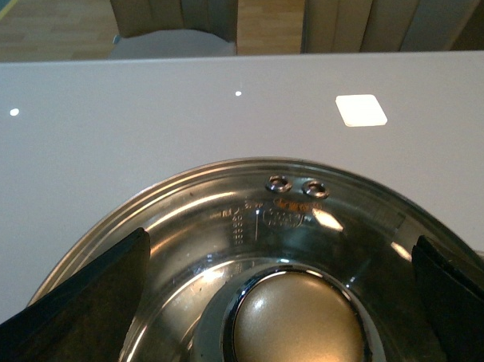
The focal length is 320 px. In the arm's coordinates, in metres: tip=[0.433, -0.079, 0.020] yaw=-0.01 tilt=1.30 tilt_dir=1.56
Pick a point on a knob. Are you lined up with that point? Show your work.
Knob: at (295, 321)
Where the gripper would land if it went straight down: (276, 253)
Gap right in the picture ≈ 0.004 m
Gap up in the picture ≈ -0.022 m
Picture right, in the arm's axes = (cos(yaw), sin(yaw)) = (cos(-0.01), sin(-0.01)) = (1.000, -0.010)
Picture up, in the arm's axes = (-sin(yaw), cos(yaw)) = (0.010, 1.000)
Move = gap right * picture right + gap up * picture up = 0.004 * (1.000, -0.010) + (-0.022) * (0.010, 1.000) = (0.004, -0.022) m
Goal = tip + move = (0.433, -0.079) + (0.004, -0.022) = (0.437, -0.101) m
Distance to move = sqrt(0.004^2 + (-0.022)^2) = 0.022 m
Lined up (within 0.02 m)? 0.022 >= 0.02, so no
